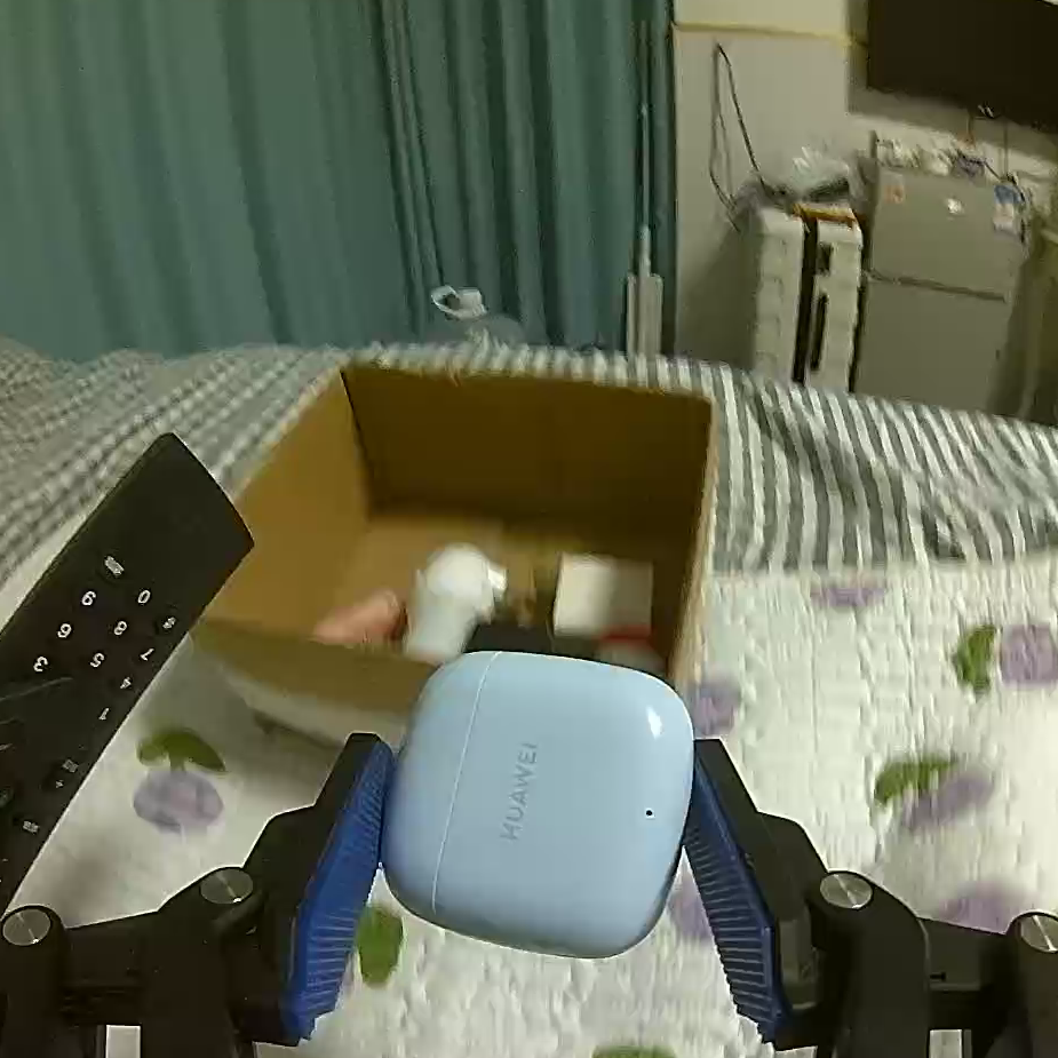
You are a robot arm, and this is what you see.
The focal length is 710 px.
- Which half of the photo could be discarded by mistake without losing the small fridge at [946, 241], left or right?
= left
- If we cropped this photo down to only its right half, would the small fridge at [946, 241] still be in it?
= yes
